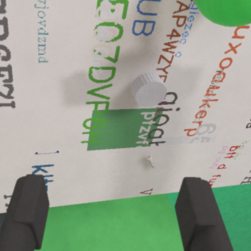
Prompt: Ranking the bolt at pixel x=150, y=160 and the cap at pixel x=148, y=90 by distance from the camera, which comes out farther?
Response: bolt

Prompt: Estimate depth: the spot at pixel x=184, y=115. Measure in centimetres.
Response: 30.6

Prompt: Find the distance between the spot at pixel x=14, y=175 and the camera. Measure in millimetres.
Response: 301

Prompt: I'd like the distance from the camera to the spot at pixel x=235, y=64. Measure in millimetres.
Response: 271

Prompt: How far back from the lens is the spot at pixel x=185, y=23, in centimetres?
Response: 22.2

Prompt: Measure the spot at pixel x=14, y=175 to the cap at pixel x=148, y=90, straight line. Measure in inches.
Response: 7.2

